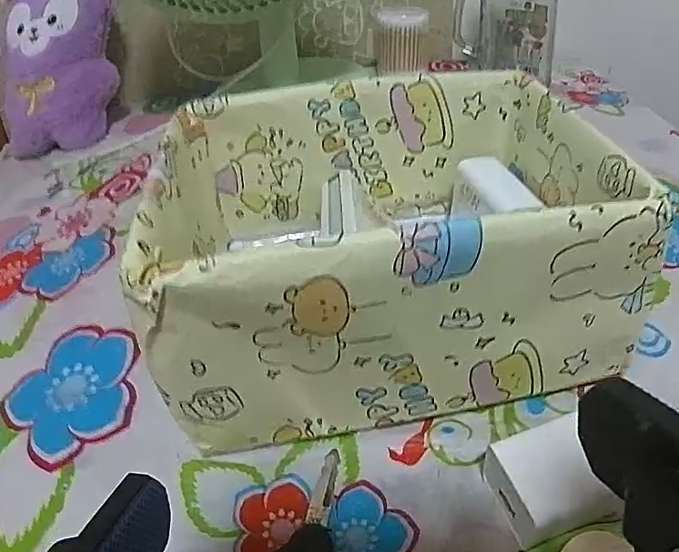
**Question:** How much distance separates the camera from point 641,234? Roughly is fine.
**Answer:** I'd say 0.18 m.

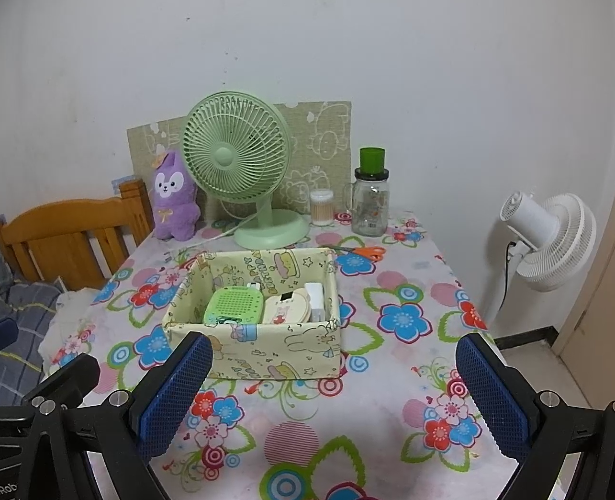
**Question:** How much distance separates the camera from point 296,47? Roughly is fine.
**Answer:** I'd say 0.56 m.

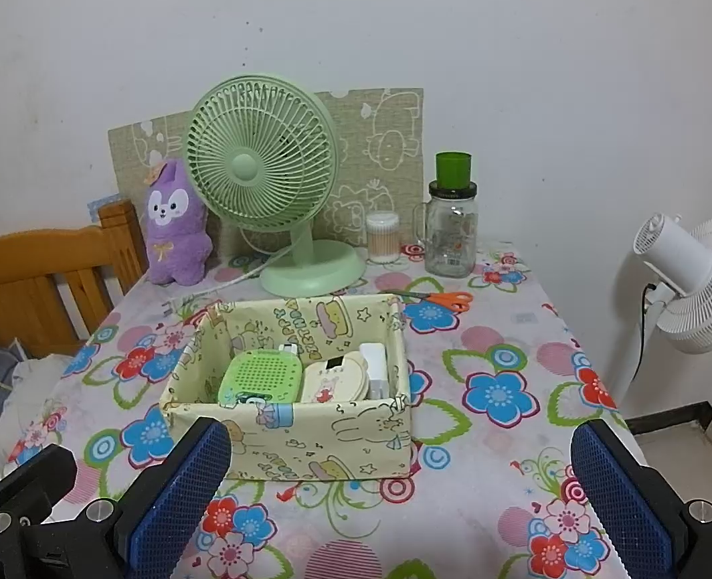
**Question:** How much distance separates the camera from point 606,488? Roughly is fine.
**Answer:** I'd say 0.08 m.

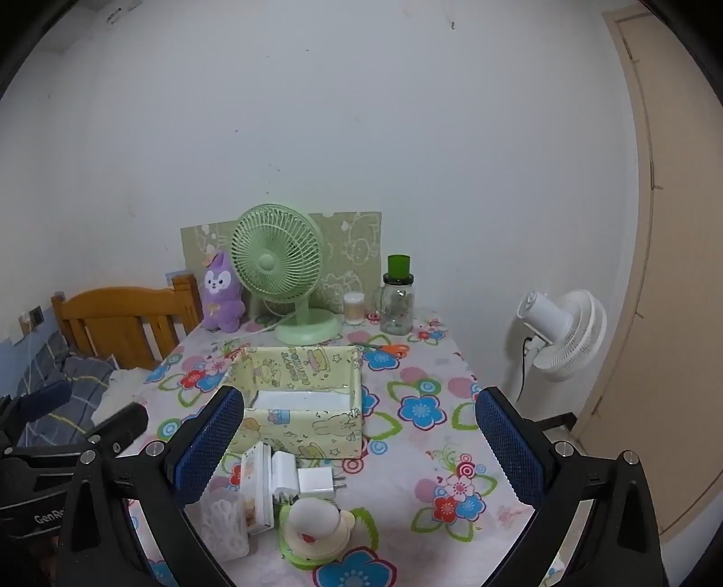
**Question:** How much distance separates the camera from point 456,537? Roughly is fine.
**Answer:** I'd say 0.22 m.

